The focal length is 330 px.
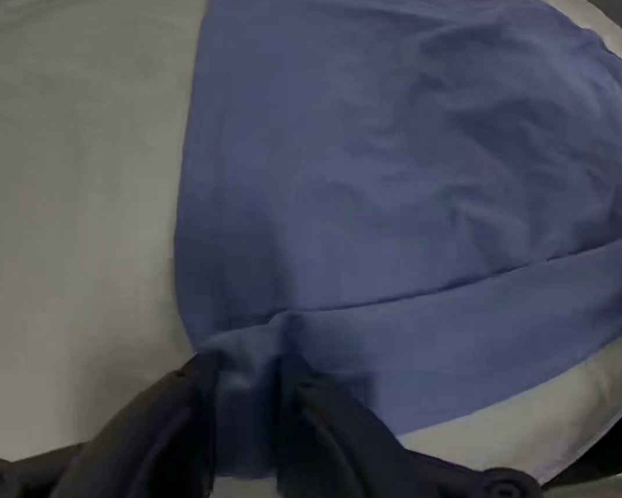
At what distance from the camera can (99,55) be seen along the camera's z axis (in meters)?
0.208

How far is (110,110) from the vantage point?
177 mm

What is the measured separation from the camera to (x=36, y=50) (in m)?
0.217

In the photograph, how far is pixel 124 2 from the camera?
268 millimetres

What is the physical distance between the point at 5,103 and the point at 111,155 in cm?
15.4

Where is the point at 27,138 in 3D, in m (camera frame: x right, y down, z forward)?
(-0.196, -0.076, 0.163)

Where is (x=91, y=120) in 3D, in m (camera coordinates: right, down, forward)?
(-0.142, -0.084, 0.173)

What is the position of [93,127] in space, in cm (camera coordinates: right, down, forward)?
(-13.8, -7.8, 17.1)

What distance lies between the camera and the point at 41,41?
0.745ft

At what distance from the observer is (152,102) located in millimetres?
185

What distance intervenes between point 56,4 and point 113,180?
0.414m

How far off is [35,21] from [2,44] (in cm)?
5.8

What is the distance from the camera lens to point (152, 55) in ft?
0.683

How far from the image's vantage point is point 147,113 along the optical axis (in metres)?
0.180

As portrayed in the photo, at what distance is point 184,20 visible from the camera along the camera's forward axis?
0.240 metres
